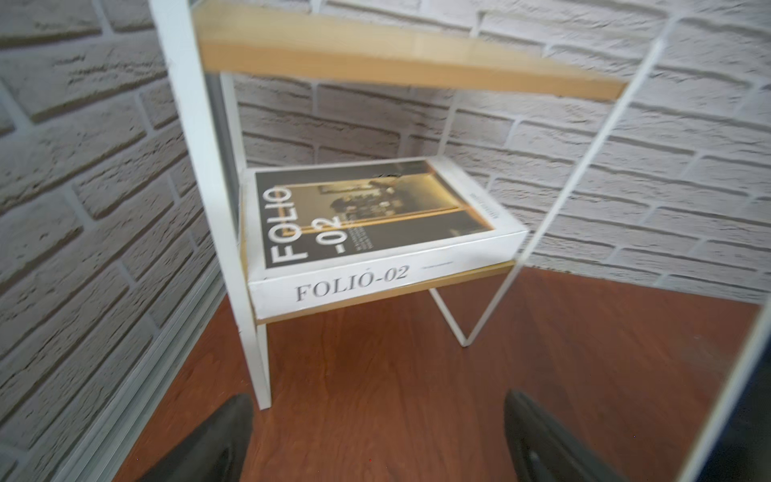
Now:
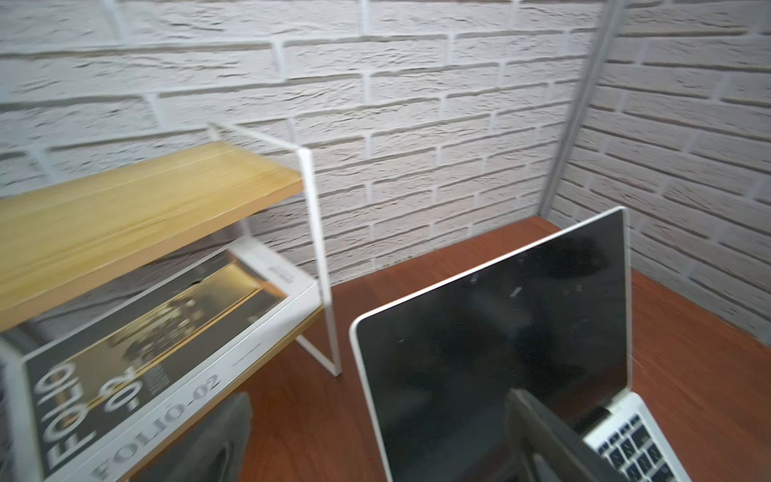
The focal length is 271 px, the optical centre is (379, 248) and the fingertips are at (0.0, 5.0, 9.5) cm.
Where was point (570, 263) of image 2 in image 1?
out of view
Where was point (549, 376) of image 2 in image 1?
out of view
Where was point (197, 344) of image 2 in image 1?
[396, 228]
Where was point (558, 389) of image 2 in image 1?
out of view
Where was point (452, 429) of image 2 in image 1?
out of view
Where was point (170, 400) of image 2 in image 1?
[369, 264]
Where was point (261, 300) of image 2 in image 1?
[461, 220]
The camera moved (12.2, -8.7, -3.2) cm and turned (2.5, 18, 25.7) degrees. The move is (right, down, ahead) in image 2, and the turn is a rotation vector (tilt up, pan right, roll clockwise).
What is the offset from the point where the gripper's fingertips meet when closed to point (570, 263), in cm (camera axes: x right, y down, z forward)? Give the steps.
Same point in image 1: out of view, so can't triangulate
Estimated depth ≈ 24.5 cm
Right of the camera ≈ 17.3 cm
Down from the camera ≈ 1.2 cm
From the fingertips = (right, down, depth) − fingertips = (17.3, 1.2, 24.5) − (0.0, 5.0, 9.5) = (17.3, -3.8, 15.0) cm
Between the fingers? no
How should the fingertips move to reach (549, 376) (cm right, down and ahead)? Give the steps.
Same point in image 1: out of view, so can't triangulate
Estimated depth ≈ 25.9 cm
Right of the camera ≈ 16.4 cm
Down from the camera ≈ 11.5 cm
From the fingertips = (right, down, depth) − fingertips = (16.4, 11.5, 25.9) − (0.0, 5.0, 9.5) = (16.4, 6.5, 16.4) cm
Between the fingers? no
